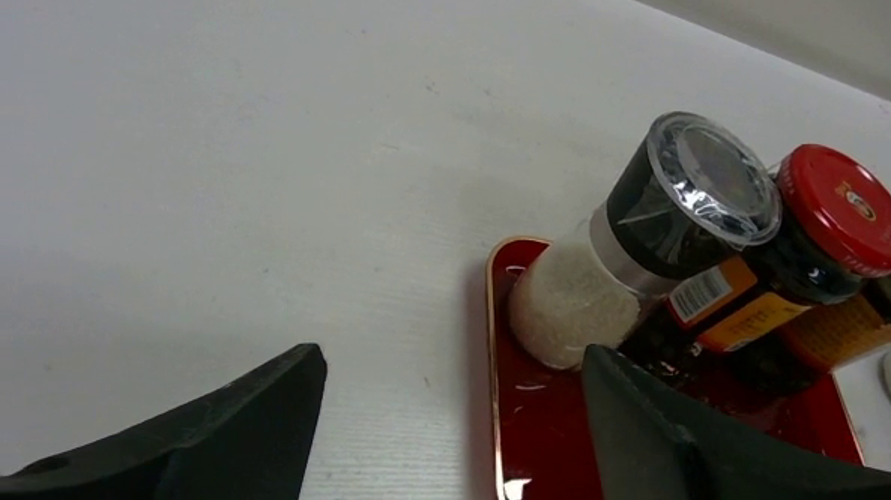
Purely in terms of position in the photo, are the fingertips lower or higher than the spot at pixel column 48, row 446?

Higher

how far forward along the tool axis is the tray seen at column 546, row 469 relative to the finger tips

1.3 inches

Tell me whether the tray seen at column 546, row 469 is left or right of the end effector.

Right

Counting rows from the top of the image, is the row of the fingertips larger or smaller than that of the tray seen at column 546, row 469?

Smaller

